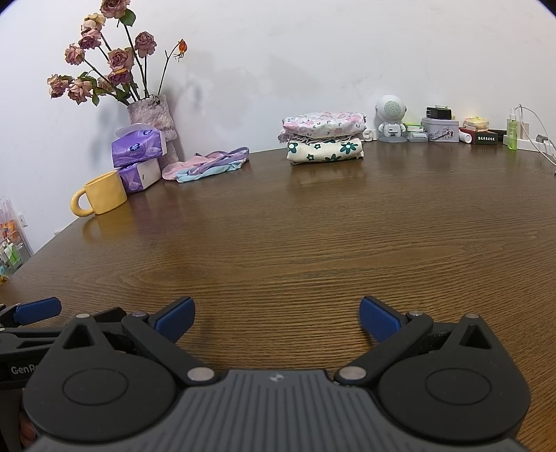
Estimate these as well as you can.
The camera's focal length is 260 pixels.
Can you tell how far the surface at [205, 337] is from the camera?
0.162 m.
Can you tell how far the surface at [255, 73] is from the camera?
0.636 m.
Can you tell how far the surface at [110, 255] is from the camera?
0.295 m.
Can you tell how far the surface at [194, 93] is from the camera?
0.676 m.
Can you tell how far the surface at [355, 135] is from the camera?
0.481 m.
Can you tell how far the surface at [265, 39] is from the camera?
0.582 m.
